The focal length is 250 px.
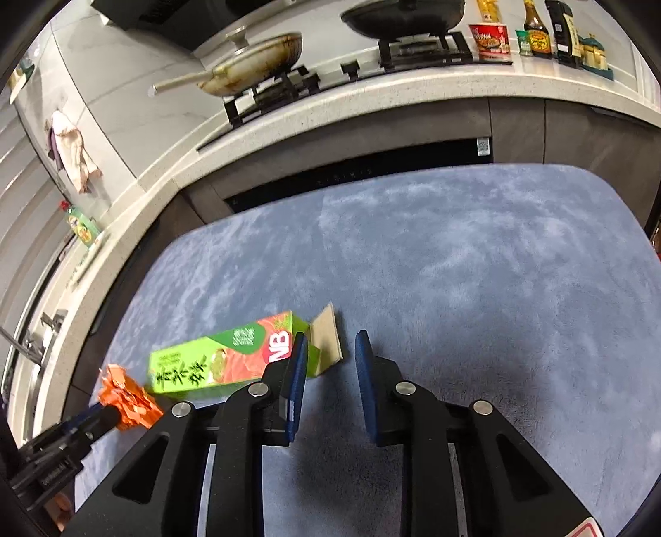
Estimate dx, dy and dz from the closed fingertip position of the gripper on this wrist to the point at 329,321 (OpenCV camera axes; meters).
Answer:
(-0.003, -0.010, 0.027)

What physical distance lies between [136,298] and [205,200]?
314 mm

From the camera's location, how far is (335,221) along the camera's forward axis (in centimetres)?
23.2

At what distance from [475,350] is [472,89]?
15.25 inches

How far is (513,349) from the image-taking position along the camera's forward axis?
10.7 cm

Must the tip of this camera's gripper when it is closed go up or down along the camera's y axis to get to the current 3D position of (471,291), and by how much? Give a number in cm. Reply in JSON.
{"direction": "up", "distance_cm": 2.8}

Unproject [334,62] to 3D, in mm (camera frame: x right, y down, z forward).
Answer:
(8, -756, 662)

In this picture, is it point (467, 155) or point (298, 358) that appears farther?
point (467, 155)

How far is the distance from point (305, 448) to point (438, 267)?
0.138 metres

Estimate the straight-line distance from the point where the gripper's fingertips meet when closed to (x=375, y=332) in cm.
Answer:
3.2

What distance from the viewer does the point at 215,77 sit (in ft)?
1.377

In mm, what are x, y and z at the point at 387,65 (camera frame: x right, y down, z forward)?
(123, -476, 418)

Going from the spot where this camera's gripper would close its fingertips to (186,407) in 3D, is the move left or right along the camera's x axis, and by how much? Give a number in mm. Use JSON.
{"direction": "left", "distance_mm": 46}

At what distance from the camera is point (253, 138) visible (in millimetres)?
407

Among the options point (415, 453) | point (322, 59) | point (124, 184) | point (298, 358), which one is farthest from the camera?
point (322, 59)

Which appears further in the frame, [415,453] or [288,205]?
[288,205]

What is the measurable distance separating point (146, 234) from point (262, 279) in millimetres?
407

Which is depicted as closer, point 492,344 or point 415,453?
point 415,453

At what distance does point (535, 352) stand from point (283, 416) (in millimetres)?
126

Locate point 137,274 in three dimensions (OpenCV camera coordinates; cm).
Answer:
(-39.7, -0.7, 41.2)

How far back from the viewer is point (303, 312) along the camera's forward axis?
180mm

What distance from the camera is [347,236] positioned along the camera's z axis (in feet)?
0.697

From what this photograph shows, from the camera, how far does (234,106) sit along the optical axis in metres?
0.565

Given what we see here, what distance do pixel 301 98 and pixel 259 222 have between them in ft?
1.050

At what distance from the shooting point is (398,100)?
0.317m

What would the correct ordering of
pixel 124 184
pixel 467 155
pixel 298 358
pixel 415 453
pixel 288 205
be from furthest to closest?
pixel 124 184, pixel 467 155, pixel 288 205, pixel 298 358, pixel 415 453

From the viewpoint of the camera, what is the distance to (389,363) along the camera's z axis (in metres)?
0.092
